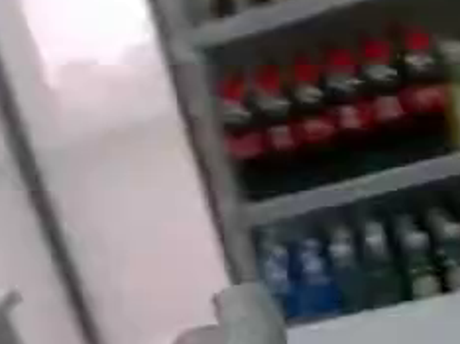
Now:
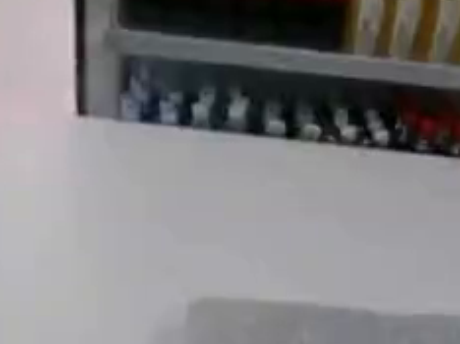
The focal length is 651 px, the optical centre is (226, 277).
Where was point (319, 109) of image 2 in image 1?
[449, 206]
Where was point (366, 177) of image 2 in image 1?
out of view
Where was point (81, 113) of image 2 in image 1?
[238, 289]
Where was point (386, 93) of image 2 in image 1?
out of view
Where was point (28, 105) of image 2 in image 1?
[174, 288]
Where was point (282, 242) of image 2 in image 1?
out of view
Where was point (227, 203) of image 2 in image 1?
out of view
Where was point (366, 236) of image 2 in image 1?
out of view
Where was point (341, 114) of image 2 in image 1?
out of view
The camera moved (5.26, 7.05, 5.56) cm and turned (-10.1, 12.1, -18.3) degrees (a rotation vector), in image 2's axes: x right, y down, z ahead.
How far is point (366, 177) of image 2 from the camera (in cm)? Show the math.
Same point in image 1: out of view, so can't triangulate
Depth ≈ 48.7 cm
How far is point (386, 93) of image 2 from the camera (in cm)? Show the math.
Same point in image 1: out of view, so can't triangulate
Depth ≈ 144.7 cm
